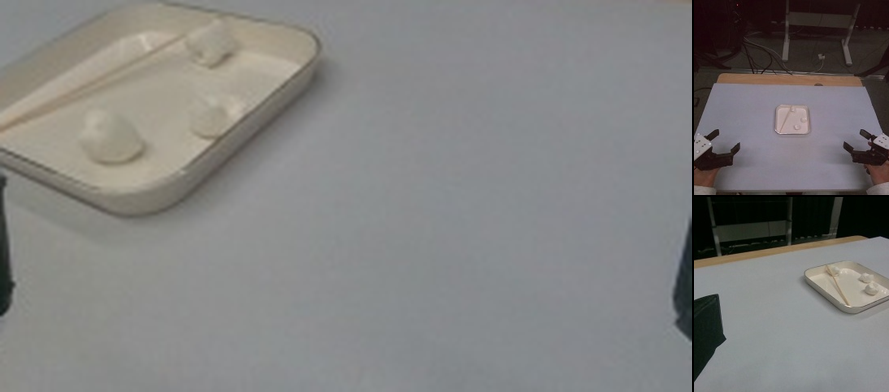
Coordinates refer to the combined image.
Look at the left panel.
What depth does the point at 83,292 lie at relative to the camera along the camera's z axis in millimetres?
243

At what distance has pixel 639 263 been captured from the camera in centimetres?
24.2

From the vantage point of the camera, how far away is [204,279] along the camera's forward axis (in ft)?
0.806

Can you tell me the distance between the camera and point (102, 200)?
0.871 feet

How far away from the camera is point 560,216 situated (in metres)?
0.262

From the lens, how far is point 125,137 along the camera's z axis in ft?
0.982

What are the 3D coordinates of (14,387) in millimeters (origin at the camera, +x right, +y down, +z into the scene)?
(-105, 61, 213)

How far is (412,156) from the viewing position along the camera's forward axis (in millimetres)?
295

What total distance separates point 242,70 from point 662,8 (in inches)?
9.12

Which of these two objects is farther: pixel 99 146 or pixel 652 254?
pixel 99 146

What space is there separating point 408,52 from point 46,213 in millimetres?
200

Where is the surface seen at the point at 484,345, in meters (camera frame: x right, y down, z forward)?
(0.042, 0.045, 0.219)

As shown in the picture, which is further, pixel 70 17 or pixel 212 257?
pixel 70 17

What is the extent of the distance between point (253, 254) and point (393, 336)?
6.2 cm

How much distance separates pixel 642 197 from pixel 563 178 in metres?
0.028

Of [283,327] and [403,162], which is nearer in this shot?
[283,327]

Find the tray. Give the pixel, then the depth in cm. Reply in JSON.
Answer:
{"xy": [121, 200], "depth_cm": 26.2}

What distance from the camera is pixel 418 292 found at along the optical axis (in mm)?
236
